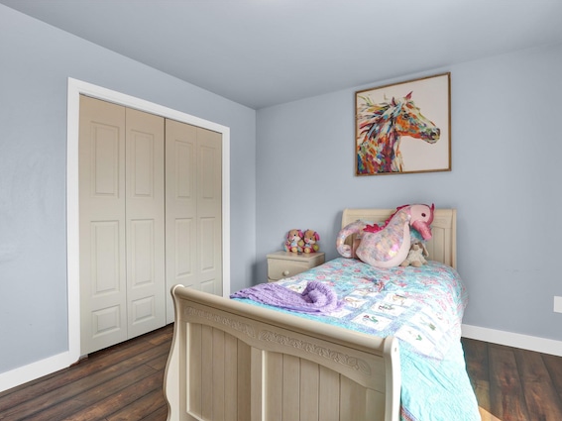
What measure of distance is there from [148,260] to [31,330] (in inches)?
35.3

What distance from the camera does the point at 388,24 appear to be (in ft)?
6.69

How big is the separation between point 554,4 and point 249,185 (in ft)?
9.78

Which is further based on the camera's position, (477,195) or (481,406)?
(477,195)

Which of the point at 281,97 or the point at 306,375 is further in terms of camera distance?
the point at 281,97

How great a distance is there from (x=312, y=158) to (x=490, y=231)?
70.7 inches

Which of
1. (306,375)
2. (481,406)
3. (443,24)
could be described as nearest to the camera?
(306,375)

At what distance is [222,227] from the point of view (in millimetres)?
3453

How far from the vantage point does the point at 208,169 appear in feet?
10.8

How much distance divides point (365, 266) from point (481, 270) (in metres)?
0.99

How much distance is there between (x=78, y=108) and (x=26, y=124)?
0.34m

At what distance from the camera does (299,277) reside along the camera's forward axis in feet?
6.88

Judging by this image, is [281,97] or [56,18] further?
[281,97]

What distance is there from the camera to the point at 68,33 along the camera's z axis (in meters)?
2.24

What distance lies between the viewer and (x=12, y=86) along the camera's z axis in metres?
2.00

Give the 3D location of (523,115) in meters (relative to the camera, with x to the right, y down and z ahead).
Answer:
(1.86, -0.73, 2.33)

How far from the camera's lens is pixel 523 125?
232 cm

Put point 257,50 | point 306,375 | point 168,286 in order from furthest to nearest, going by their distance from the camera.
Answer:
1. point 168,286
2. point 257,50
3. point 306,375

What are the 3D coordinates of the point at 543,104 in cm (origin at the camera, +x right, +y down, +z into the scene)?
(196, -79, 226)

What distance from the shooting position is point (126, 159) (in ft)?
8.58

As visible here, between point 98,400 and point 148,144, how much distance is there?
1902 mm

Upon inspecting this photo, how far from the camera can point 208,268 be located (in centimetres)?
332

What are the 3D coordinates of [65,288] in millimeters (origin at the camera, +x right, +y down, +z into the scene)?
(-1484, 542, 2245)
